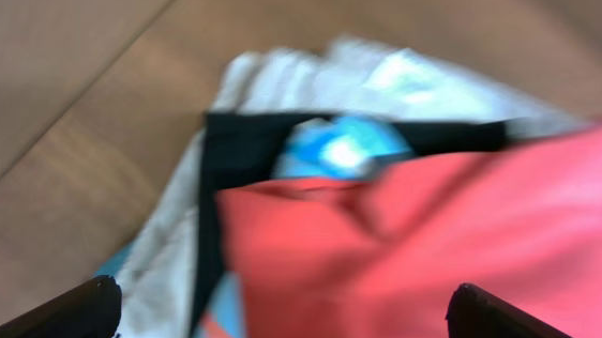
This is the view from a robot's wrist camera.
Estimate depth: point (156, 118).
28.3 cm.
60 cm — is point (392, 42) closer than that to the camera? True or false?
True.
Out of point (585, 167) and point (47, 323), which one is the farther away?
Point (585, 167).
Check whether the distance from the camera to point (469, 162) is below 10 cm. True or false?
False.
